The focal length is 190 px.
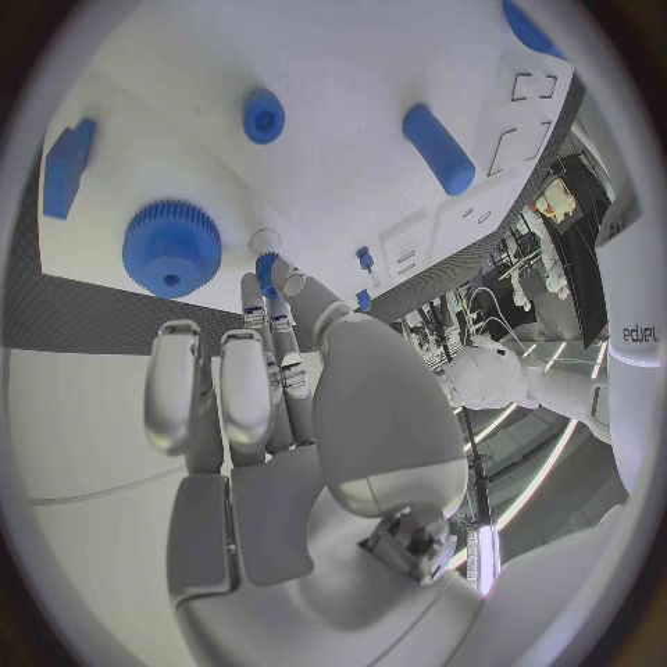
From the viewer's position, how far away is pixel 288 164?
7.3 cm

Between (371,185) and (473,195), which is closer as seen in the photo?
(371,185)

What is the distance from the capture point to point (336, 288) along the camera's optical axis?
0.238 m

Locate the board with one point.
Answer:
(349, 85)

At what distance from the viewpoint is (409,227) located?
0.167 metres

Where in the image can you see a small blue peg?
[266, 266]

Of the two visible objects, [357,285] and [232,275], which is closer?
[232,275]

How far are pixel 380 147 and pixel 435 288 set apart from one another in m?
0.470

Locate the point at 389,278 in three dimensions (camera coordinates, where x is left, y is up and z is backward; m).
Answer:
(-0.095, 0.067, -0.272)

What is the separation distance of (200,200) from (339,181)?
0.251ft

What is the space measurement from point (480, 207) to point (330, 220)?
19.2 centimetres

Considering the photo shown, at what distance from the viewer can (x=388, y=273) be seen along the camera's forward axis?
25.2cm

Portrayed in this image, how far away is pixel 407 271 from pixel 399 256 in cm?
6.4

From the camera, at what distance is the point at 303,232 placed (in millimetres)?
127

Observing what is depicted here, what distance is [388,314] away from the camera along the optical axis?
19.84 inches

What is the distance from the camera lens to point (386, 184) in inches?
4.23

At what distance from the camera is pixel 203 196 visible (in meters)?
0.074

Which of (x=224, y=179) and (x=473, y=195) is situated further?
(x=473, y=195)

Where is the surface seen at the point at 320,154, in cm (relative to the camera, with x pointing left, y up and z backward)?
(0.3, 6.8, -7.4)
